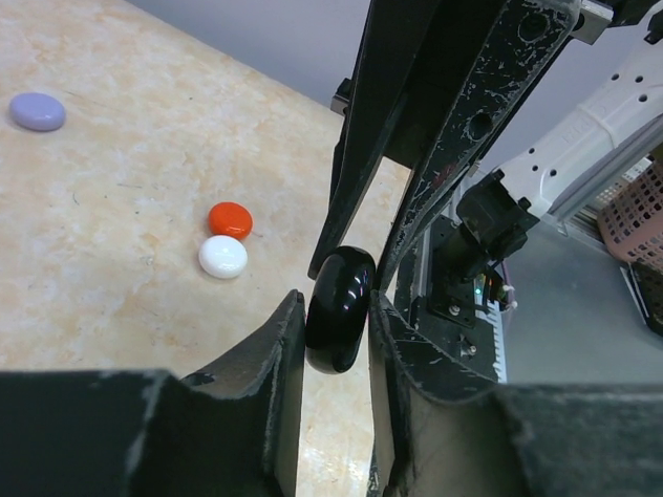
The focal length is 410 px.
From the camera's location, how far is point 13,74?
0.479m

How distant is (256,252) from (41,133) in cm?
26.5

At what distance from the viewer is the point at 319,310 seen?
0.138 m

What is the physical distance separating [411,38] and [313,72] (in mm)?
666

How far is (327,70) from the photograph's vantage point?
73.6 centimetres

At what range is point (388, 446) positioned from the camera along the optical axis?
0.082 metres

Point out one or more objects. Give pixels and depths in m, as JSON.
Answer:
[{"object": "white disc", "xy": [222, 257], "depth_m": 0.416}, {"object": "orange disc", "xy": [230, 219], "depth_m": 0.449}, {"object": "pale purple disc", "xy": [37, 111], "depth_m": 0.437}]

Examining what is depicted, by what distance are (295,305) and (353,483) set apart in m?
0.290

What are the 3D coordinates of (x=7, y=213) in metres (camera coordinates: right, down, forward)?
(-0.296, -0.032, 0.373)

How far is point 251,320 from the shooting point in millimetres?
408

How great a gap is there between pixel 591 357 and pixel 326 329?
599 mm

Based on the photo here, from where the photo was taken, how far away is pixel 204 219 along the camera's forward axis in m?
0.461

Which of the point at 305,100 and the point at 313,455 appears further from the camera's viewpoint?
the point at 305,100

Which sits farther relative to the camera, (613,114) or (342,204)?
(613,114)

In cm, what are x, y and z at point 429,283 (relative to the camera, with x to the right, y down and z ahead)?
(12.8, 4.6, 53.6)

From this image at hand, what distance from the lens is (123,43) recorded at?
605 mm

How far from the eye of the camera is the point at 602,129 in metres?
0.411

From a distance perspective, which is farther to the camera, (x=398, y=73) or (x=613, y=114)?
(x=613, y=114)
